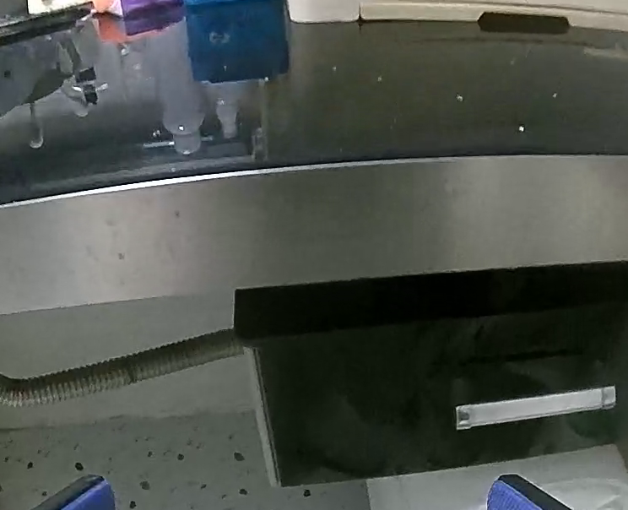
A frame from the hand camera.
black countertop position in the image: (387, 100)
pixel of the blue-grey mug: No blue-grey mug visible.
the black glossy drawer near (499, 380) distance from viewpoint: 486 mm.
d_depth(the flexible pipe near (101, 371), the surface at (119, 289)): 434 mm.
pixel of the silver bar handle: (537, 404)
